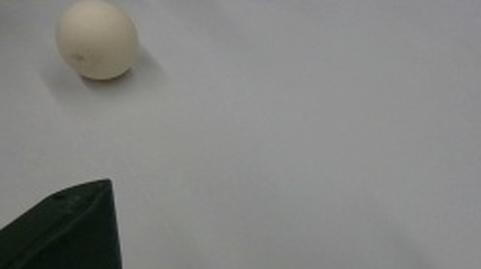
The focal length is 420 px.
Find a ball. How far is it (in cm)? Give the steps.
Position in the image: (97, 37)
Opposite edges: (70, 66), (125, 12)
Apparent size = sqrt((125 - 70)**2 + (66 - 12)**2) = 77 px
True size ~ 3.9 cm
Depth = focal length * true size / apparent size = 420 * 3.9 / 77 = 21.3 cm
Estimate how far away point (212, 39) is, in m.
0.264
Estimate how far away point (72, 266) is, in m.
0.069
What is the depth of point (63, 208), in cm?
7.2
